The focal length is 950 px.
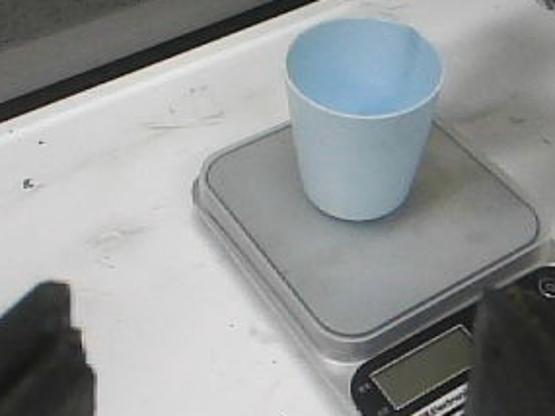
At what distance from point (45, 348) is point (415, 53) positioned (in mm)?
375

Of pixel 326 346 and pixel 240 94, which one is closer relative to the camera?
pixel 326 346

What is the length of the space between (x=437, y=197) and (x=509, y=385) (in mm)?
393

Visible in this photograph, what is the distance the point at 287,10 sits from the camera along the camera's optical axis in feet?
2.232

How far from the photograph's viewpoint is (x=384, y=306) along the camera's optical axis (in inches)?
17.73

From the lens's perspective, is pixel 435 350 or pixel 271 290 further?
pixel 271 290

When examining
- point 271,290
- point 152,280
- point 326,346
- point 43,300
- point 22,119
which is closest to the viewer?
point 43,300

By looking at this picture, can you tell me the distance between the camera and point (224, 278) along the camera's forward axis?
0.511 meters

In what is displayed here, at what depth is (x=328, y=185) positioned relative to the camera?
0.465 meters

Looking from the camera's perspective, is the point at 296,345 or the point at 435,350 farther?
the point at 296,345

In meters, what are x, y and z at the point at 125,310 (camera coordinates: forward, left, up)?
(0.498, 0.078, -0.052)

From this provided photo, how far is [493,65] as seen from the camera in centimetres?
63.3

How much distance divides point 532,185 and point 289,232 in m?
0.162

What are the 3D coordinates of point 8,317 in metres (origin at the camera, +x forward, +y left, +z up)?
(0.107, 0.029, -0.012)

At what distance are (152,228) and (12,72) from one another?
0.469 feet

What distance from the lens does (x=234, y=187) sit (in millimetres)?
504

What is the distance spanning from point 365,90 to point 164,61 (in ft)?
0.658

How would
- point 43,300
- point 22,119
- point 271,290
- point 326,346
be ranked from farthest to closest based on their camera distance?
point 22,119
point 271,290
point 326,346
point 43,300

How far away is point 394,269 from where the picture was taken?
46.5cm

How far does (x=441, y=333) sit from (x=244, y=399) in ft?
0.321

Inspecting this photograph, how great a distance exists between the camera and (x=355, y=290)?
0.456 meters

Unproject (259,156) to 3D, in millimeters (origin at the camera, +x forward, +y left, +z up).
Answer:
(518, 10, 28)

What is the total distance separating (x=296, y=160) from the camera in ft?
1.687
